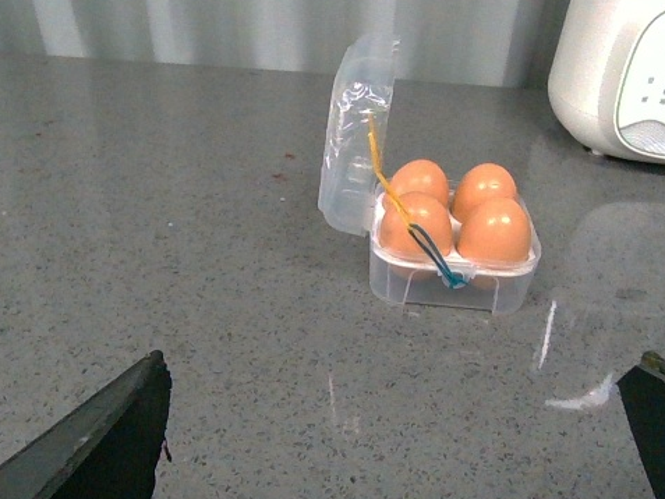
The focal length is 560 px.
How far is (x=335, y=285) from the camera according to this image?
35.1 centimetres

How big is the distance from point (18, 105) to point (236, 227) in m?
0.38

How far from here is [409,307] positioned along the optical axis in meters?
0.33

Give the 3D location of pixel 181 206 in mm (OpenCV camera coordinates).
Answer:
(-115, -33, 431)

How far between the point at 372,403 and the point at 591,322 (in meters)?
0.15

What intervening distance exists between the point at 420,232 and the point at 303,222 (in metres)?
0.13

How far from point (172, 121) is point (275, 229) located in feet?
0.82

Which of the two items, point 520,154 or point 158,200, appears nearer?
point 158,200

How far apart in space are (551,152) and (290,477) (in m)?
0.44

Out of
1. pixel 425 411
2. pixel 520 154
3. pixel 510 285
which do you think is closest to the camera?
pixel 425 411

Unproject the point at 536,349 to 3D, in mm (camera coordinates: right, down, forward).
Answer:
(113, 55, 306)

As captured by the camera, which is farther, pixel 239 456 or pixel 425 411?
pixel 425 411

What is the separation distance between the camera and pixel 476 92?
2.398ft

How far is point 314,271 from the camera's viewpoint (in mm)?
364

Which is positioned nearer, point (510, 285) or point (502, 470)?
point (502, 470)

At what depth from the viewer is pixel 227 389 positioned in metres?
0.28

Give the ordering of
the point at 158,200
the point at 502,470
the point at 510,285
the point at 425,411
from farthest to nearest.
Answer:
the point at 158,200 → the point at 510,285 → the point at 425,411 → the point at 502,470

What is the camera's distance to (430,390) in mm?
278

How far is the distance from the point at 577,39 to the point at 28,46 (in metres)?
0.73

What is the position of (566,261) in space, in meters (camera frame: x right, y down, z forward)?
(0.164, 0.008, 0.384)

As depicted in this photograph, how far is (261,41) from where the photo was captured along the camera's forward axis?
0.76 meters

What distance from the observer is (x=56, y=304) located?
32.8 centimetres

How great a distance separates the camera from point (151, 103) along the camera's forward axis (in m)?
0.64
